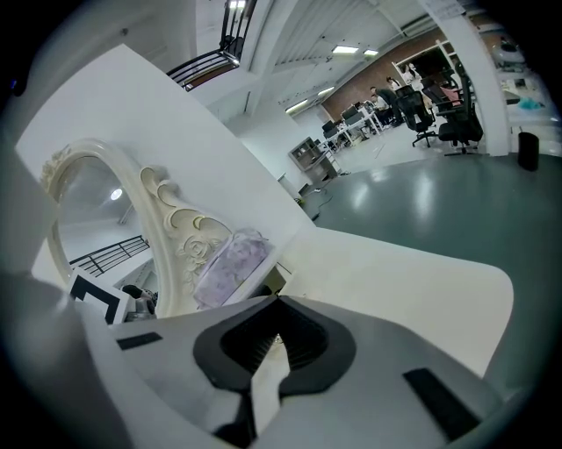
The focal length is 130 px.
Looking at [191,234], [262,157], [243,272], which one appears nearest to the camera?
[243,272]

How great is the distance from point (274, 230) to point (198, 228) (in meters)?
0.20

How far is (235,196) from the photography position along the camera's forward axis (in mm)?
326

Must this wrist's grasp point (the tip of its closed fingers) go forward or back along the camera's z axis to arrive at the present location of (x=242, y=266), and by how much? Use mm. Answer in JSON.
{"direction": "forward", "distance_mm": 107}

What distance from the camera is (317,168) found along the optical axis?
126.86 inches

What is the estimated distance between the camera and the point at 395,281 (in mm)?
133

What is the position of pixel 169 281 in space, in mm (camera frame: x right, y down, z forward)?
(-267, 124, 251)

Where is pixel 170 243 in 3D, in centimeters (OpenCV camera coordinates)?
(-25.3, 3.0, 25.2)

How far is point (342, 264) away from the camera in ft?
0.70

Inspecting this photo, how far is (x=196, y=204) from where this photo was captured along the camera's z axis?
0.938 feet

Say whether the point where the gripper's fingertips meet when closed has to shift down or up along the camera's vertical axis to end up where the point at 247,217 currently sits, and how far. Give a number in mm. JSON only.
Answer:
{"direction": "up", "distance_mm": 86}

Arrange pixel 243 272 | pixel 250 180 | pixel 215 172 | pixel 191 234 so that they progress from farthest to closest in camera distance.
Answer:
pixel 250 180 → pixel 215 172 → pixel 191 234 → pixel 243 272

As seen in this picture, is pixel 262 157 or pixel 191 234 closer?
pixel 191 234

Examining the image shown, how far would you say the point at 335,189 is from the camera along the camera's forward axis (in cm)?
230.3

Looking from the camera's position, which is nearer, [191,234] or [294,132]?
[191,234]

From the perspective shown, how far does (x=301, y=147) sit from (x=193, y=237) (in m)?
3.70

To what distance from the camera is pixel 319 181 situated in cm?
325.9

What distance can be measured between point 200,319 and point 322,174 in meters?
3.76

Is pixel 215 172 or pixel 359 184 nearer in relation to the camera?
pixel 215 172

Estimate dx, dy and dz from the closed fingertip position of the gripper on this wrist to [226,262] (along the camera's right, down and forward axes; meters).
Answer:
(-0.083, 0.000, 0.099)

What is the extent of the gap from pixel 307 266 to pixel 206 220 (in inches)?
9.64

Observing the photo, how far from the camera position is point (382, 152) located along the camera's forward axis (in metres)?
2.22

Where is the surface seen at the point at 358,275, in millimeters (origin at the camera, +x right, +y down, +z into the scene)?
(117, 69, 179)

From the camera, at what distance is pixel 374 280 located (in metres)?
0.16

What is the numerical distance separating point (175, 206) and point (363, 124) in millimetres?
5399

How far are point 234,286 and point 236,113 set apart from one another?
388.6cm

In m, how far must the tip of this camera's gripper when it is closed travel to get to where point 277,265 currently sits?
0.12
